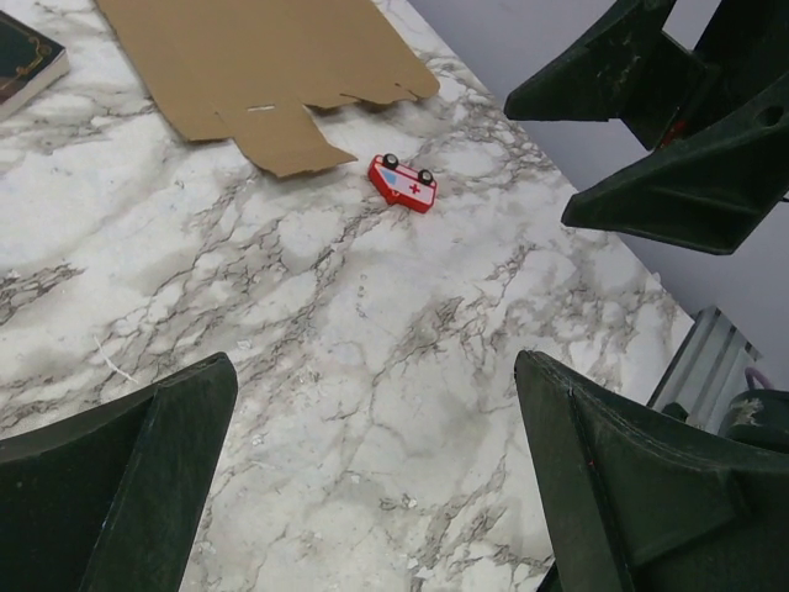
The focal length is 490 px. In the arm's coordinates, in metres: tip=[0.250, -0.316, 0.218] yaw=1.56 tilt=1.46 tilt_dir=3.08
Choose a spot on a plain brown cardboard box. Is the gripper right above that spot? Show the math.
Plain brown cardboard box: pixel (231, 68)
Going straight down, the gripper lands at: (249, 490)
Gap right in the image ≈ -0.083 m
Gap up in the image ≈ 0.380 m
Image right, in the arm's axes = (cos(yaw), sin(yaw)) = (cos(1.56), sin(1.56)) = (0.011, 1.000)
Image up, in the arm's axes = (-sin(yaw), cos(yaw)) = (-1.000, 0.011)
Move = gap right * image right + gap up * image up = -0.083 * (0.011, 1.000) + 0.380 * (-1.000, 0.011) = (-0.381, -0.079) m
Goal = tip + move = (0.250, -0.316) + (-0.381, -0.079) = (-0.131, -0.395) m
Distance to move = sqrt((-0.381)^2 + (-0.079)^2) = 0.389 m
Lined up (within 0.02 m)? 0.389 >= 0.02, so no
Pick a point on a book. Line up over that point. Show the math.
Book: pixel (33, 61)
Going straight down, the gripper lands at: (249, 490)
Gap right in the image ≈ -0.211 m
Gap up in the image ≈ 0.283 m
Image right, in the arm's axes = (cos(yaw), sin(yaw)) = (cos(1.56), sin(1.56)) = (0.011, 1.000)
Image up, in the arm's axes = (-sin(yaw), cos(yaw)) = (-1.000, 0.011)
Move = gap right * image right + gap up * image up = -0.211 * (0.011, 1.000) + 0.283 * (-1.000, 0.011) = (-0.285, -0.208) m
Goal = tip + move = (0.250, -0.316) + (-0.285, -0.208) = (-0.035, -0.524) m
Distance to move = sqrt((-0.285)^2 + (-0.208)^2) = 0.353 m
Lined up before the move (within 0.02 m)? 0.353 >= 0.02, so no
